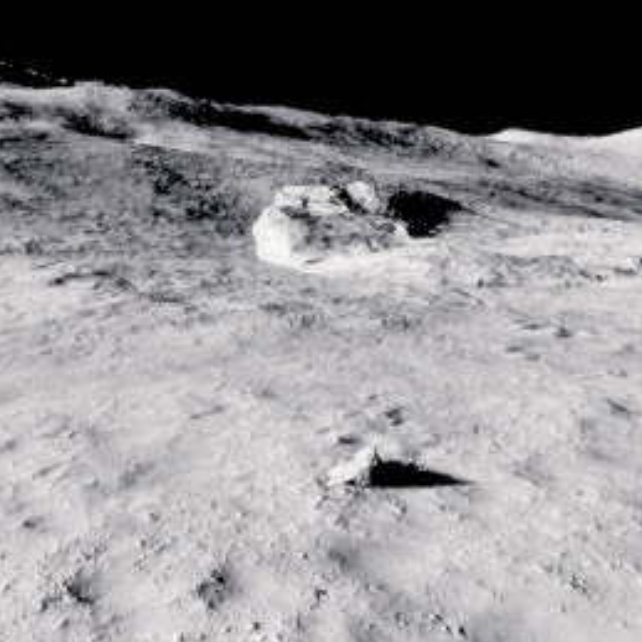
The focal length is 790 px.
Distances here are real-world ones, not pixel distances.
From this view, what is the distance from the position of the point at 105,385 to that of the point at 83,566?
614 cm

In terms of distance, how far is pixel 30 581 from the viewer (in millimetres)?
6585

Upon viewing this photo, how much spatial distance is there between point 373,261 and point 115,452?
2943 cm

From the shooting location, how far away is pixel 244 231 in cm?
6052

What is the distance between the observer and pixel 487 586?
7.05 meters

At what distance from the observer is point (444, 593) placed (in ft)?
22.6

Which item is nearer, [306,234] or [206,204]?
[306,234]

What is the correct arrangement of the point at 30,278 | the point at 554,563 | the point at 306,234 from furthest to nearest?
the point at 306,234
the point at 30,278
the point at 554,563

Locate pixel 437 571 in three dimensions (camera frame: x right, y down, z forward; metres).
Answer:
(0.82, 1.88, 7.24)

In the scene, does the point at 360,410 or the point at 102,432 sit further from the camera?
the point at 360,410

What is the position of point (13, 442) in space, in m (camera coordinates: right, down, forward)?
(-3.82, 1.51, 9.85)

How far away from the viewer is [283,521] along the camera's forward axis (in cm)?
803

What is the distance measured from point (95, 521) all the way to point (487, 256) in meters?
32.6

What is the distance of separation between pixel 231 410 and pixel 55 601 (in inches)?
214

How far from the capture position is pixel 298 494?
871 cm

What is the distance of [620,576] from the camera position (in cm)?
734

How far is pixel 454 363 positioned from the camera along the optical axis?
15.4 meters

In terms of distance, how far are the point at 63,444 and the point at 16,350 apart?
597 centimetres

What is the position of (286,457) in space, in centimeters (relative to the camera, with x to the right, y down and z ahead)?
(-48, 149, 981)

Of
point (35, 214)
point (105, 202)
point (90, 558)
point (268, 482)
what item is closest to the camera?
point (90, 558)

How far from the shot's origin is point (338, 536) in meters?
7.77

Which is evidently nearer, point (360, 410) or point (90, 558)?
point (90, 558)

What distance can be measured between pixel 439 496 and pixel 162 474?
9.32 feet
